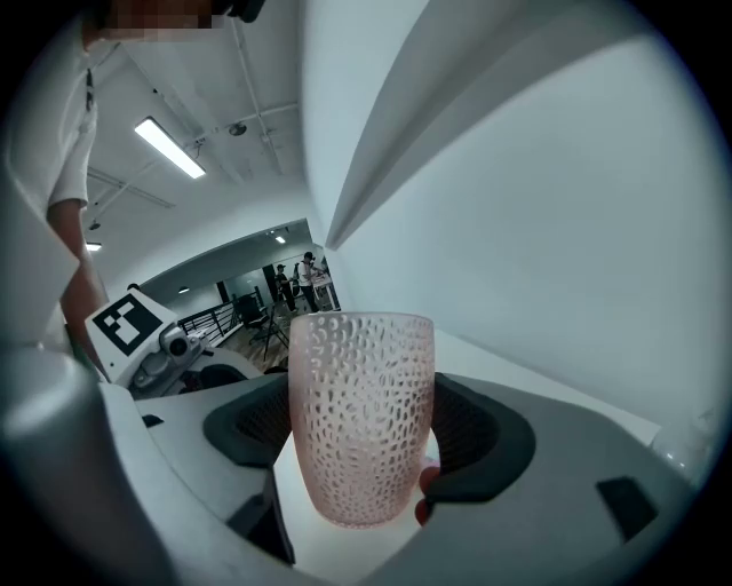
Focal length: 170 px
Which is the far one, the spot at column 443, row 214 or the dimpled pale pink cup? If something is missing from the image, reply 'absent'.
spot at column 443, row 214

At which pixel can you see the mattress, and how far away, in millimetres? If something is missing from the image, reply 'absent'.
absent

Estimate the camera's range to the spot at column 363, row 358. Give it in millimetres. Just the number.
60

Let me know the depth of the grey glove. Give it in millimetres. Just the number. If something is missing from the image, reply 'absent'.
absent

